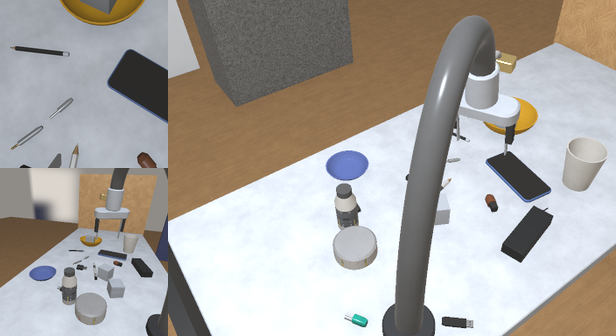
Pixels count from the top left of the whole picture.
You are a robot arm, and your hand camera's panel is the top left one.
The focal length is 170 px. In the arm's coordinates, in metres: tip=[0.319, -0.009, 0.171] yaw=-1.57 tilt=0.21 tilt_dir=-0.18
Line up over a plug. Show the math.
Plug: at (146, 161)
Going straight down, the gripper lands at: (113, 137)
Offset right in the picture ~ 0.045 m
Offset up in the picture ~ -0.029 m
Picture right, in the arm's axes = (cos(yaw), sin(yaw)) = (cos(-1.57), sin(-1.57)) = (0.001, -1.000)
Picture up, in the arm's axes = (-sin(yaw), cos(yaw)) = (1.000, 0.001)
Move = offset right * picture right + offset up * picture up = 0.045 * (0.001, -1.000) + (-0.029) * (1.000, 0.001) = (-0.029, -0.045) m
Target = tip + move = (0.319, -0.009) + (-0.029, -0.045) = (0.290, -0.054) m
Distance to move = sqrt((-0.029)**2 + (-0.045)**2) = 0.054 m
Lined up before the move (within 0.02 m)? 0.054 >= 0.02, so no
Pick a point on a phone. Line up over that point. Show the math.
Phone: at (158, 91)
Going straight down, the gripper lands at: (113, 137)
Offset right in the picture ~ 0.072 m
Offset up in the picture ~ 0.071 m
Picture right, in the arm's axes = (cos(yaw), sin(yaw)) = (cos(-1.57), sin(-1.57)) = (0.001, -1.000)
Picture up, in the arm's axes = (-sin(yaw), cos(yaw)) = (1.000, 0.001)
Move = offset right * picture right + offset up * picture up = 0.072 * (0.001, -1.000) + 0.071 * (1.000, 0.001) = (0.071, -0.072) m
Target = tip + move = (0.319, -0.009) + (0.071, -0.072) = (0.390, -0.081) m
Distance to move = sqrt(0.071**2 + (-0.072)**2) = 0.101 m
Lined up before the move (within 0.02 m)? 0.101 >= 0.02, so no
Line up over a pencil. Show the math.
Pencil: at (41, 51)
Going straight down, the gripper lands at: (113, 137)
Offset right in the picture ~ -0.117 m
Offset up in the picture ~ 0.140 m
Picture right, in the arm's axes = (cos(yaw), sin(yaw)) = (cos(-1.57), sin(-1.57)) = (0.001, -1.000)
Picture up, in the arm's axes = (-sin(yaw), cos(yaw)) = (1.000, 0.001)
Move = offset right * picture right + offset up * picture up = -0.117 * (0.001, -1.000) + 0.140 * (1.000, 0.001) = (0.140, 0.117) m
Target = tip + move = (0.319, -0.009) + (0.140, 0.117) = (0.459, 0.108) m
Distance to move = sqrt(0.140**2 + 0.117**2) = 0.182 m
Lined up before the move (within 0.02 m)? 0.182 >= 0.02, so no
